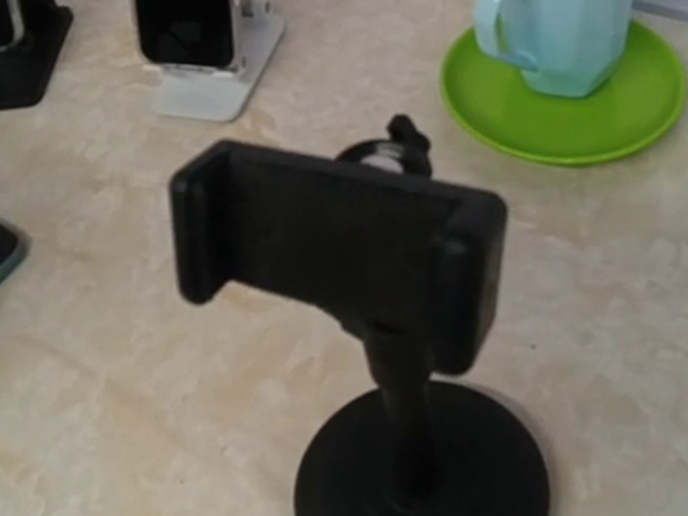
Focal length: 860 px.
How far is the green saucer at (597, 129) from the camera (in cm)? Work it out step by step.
Physical size ≈ 14.6 cm
Edges: (446, 102), (685, 89)
Apparent size = √((685 - 446)² + (102 - 89)²) = 239 px
Depth = focal length × physical size / apparent size = 860 × 14.6 / 239 = 52.5 cm
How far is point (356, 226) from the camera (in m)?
0.186
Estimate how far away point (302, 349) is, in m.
0.436
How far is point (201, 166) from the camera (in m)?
0.191
